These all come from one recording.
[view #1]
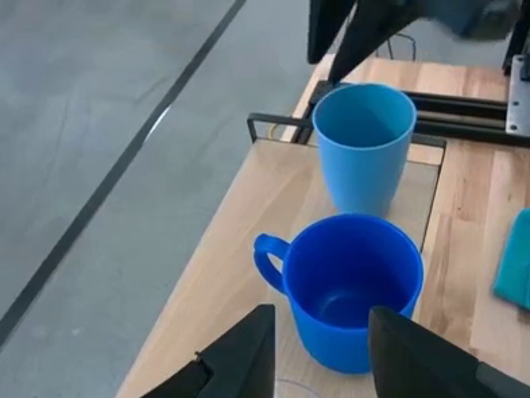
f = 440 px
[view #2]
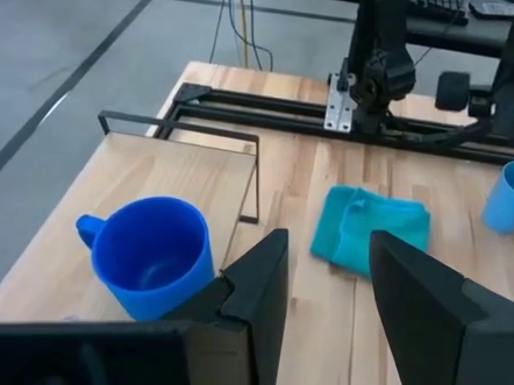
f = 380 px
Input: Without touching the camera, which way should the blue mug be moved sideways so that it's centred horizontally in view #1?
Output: left
